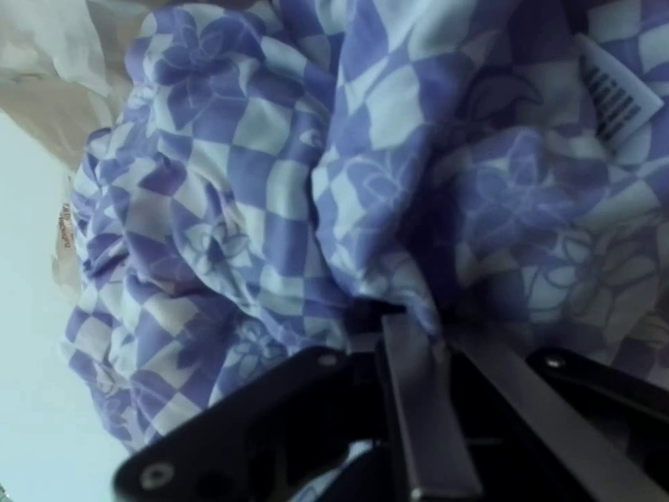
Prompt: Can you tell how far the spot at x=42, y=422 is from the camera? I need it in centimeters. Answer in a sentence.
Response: The depth is 48.6 centimeters.

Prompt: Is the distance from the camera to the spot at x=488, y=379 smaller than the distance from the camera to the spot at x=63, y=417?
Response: Yep

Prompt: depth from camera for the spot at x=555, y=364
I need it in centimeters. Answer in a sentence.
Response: I'd estimate 11.3 centimeters.

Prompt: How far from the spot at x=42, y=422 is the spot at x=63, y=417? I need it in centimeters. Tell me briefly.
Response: Roughly 3.5 centimeters.

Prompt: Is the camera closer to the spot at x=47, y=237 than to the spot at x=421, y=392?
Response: Nope

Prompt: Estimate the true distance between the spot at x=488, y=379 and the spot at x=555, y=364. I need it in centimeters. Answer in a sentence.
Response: The distance is about 1.9 centimeters.

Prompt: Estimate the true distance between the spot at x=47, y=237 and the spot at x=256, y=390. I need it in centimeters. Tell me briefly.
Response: About 32.4 centimeters apart.

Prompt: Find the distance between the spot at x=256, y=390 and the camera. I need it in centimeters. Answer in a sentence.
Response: The camera is 10.3 centimeters from the spot at x=256, y=390.

